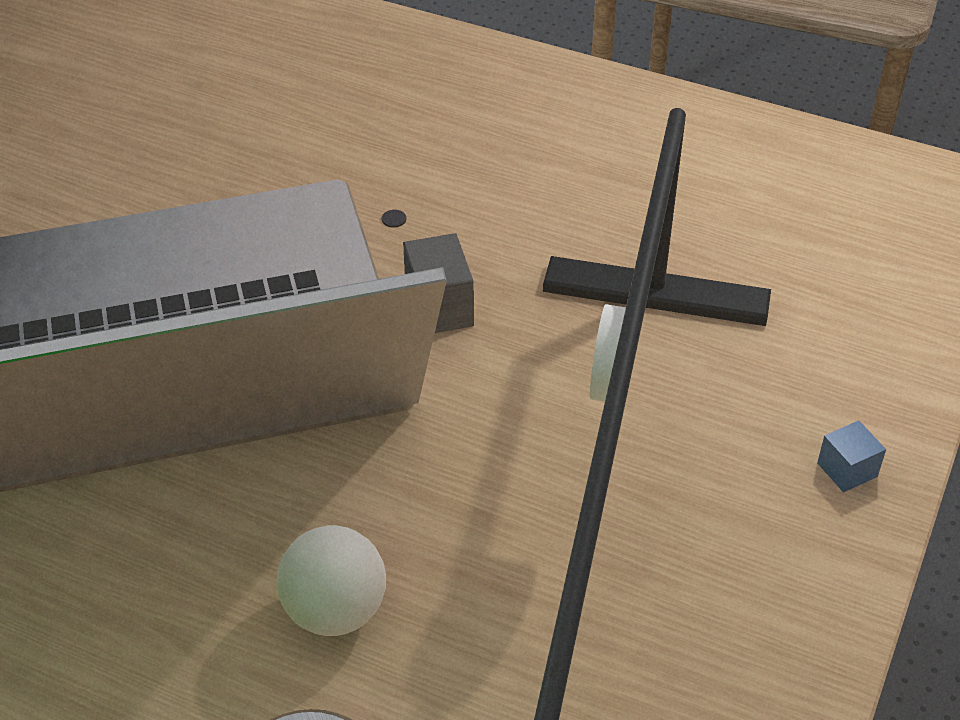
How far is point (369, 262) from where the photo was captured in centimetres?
106.5

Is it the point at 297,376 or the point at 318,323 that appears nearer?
the point at 318,323

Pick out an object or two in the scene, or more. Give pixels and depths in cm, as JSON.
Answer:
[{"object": "cube", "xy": [851, 456], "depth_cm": 92.0}, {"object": "ball", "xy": [331, 580], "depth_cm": 82.0}]

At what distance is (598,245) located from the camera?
1.095 m

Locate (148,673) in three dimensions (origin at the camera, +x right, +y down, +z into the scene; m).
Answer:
(-0.191, 0.180, 0.845)

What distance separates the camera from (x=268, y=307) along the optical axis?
0.760m

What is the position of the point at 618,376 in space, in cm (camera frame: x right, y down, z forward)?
(7.3, 0.9, 77.6)

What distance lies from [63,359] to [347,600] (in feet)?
0.677

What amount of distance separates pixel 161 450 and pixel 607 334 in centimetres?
30.6

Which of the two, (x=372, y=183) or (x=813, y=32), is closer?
(x=372, y=183)

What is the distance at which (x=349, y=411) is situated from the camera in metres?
0.958

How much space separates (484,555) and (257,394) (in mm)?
170

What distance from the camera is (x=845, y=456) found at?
0.920m

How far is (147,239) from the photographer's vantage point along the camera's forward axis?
1.082 metres

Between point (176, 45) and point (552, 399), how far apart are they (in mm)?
516

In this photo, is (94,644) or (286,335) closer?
(286,335)

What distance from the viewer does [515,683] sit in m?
0.840

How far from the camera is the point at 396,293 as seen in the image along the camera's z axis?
30.56 inches
